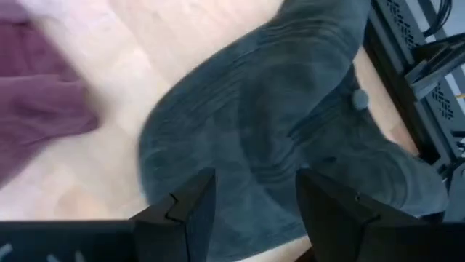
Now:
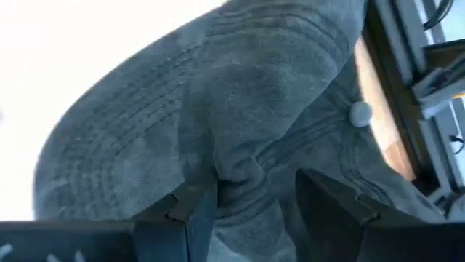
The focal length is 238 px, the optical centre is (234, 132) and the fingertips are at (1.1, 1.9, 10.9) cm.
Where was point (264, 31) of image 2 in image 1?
[300, 39]
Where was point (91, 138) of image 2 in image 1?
[176, 120]
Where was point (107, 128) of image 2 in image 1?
[187, 112]
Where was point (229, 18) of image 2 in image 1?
[275, 31]
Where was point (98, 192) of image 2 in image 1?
[182, 157]
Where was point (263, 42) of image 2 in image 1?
[300, 47]
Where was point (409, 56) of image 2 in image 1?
[399, 54]
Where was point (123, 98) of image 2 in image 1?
[197, 92]
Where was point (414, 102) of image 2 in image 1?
[407, 88]
